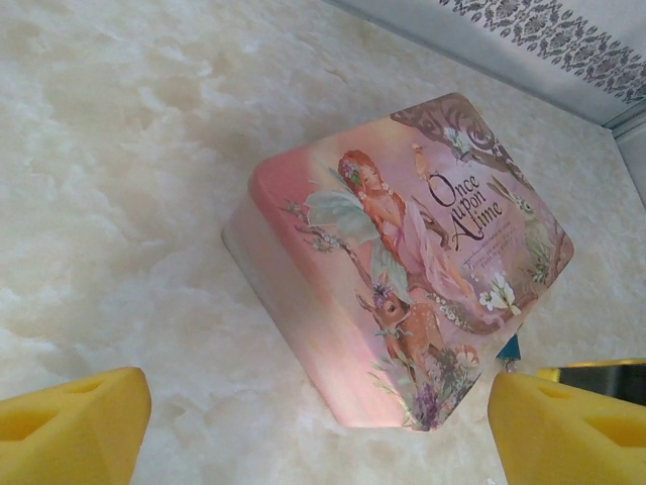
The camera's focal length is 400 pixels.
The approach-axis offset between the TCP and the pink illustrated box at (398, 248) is 15.5cm.
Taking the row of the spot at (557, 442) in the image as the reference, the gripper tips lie above it.
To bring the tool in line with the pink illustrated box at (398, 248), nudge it right.
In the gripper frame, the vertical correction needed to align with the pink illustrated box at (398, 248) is 3.9cm down.
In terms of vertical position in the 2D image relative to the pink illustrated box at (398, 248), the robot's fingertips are further down.
